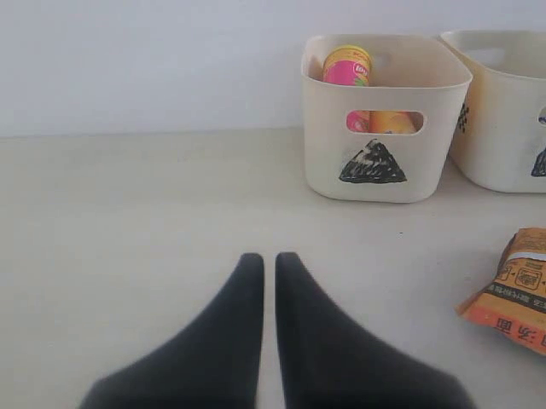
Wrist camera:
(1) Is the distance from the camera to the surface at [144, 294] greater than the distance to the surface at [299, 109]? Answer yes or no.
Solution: no
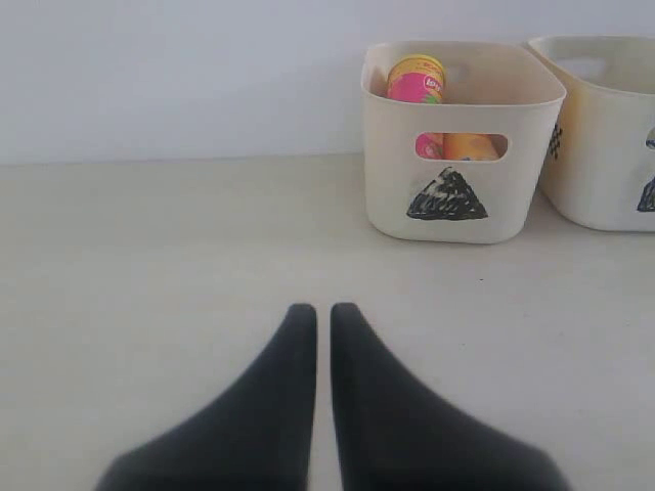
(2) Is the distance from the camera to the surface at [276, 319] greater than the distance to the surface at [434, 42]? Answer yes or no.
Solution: no
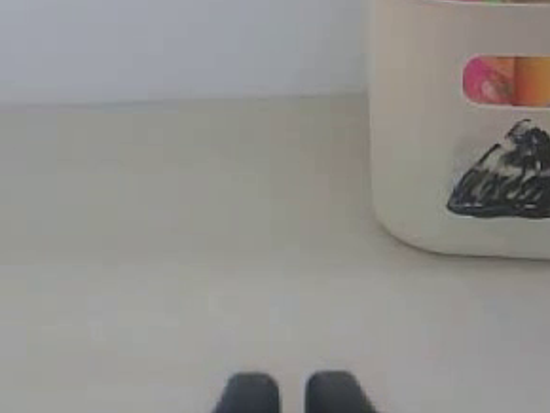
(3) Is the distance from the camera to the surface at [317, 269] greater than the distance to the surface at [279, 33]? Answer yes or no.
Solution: no
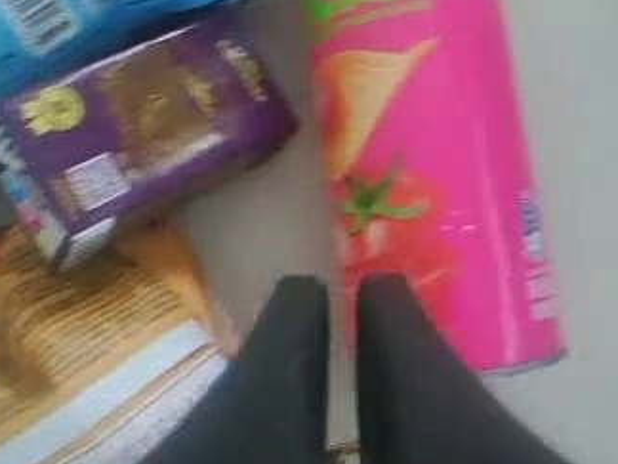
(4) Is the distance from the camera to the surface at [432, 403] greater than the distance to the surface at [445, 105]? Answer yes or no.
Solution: no
